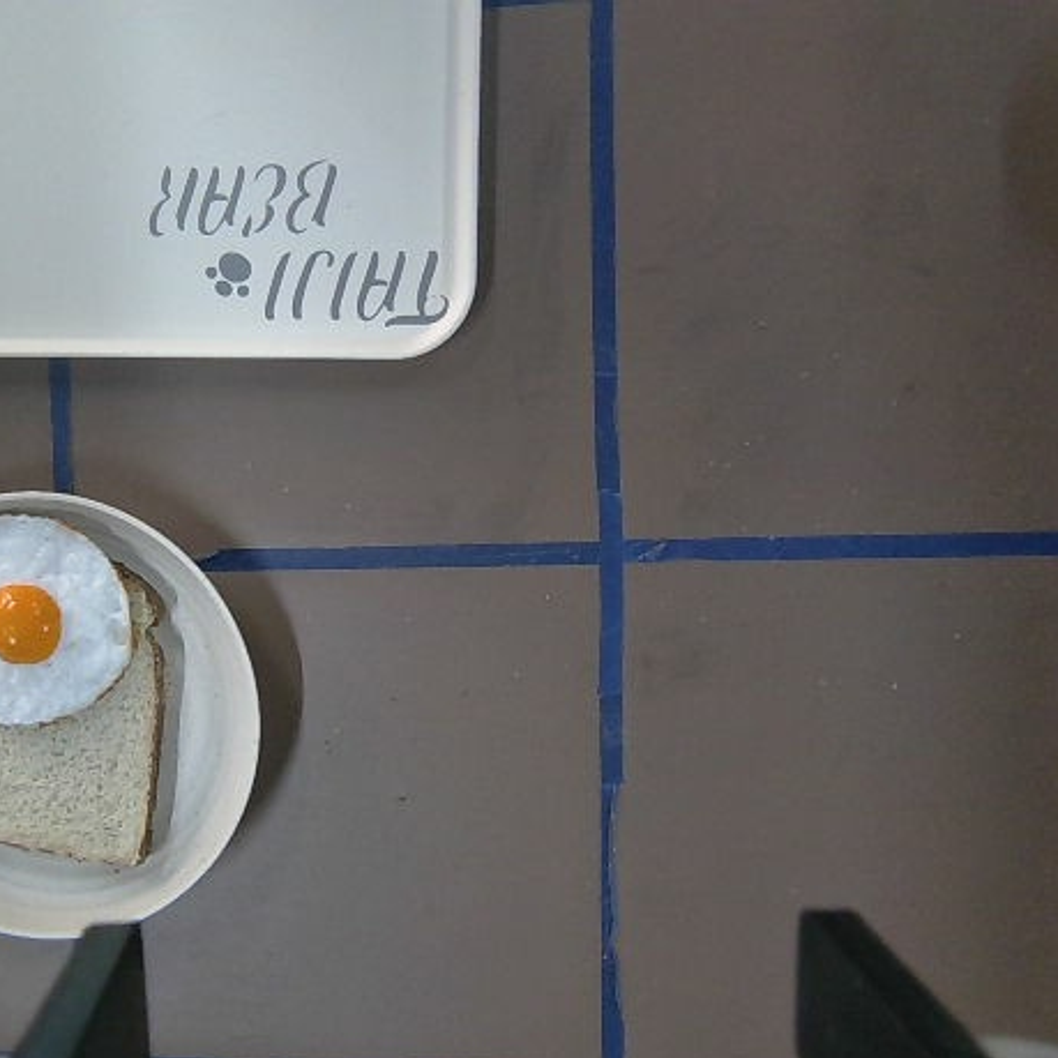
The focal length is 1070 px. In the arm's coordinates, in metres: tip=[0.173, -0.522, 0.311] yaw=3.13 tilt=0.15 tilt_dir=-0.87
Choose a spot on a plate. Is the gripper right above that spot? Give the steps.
Plate: at (3, 888)
Going straight down, the gripper lands at: (483, 683)
Error right in the image ≈ -0.218 m
Error up in the image ≈ -0.091 m
Image right, in the arm's axes = (cos(yaw), sin(yaw)) = (cos(3.13), sin(3.13)) = (-1.000, 0.012)
Image up, in the arm's axes = (-sin(yaw), cos(yaw)) = (-0.012, -1.000)
Move = error right · image right + error up · image up = -0.218 · (-1.000, 0.012) + (-0.091) · (-0.012, -1.000) = (0.219, 0.088) m
Goal = tip + move = (0.173, -0.522) + (0.219, 0.088) = (0.392, -0.434) m
Length of the move = √(0.219² + 0.088²) = 0.236 m
Lined up (within 0.02 m)? 0.236 ≥ 0.02, so no
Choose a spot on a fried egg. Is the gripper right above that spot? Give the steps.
Fried egg: at (28, 611)
Going straight down, the gripper lands at: (483, 683)
Error right in the image ≈ -0.192 m
Error up in the image ≈ 0.036 m
Image right, in the arm's axes = (cos(yaw), sin(yaw)) = (cos(3.13), sin(3.13)) = (-1.000, 0.012)
Image up, in the arm's axes = (-sin(yaw), cos(yaw)) = (-0.012, -1.000)
Move = error right · image right + error up · image up = -0.192 · (-1.000, 0.012) + 0.036 · (-0.012, -1.000) = (0.192, -0.038) m
Goal = tip + move = (0.173, -0.522) + (0.192, -0.038) = (0.365, -0.560) m
Length of the move = √(0.192² + (-0.038)²) = 0.196 m
Lined up (within 0.02 m)? 0.196 ≥ 0.02, so no
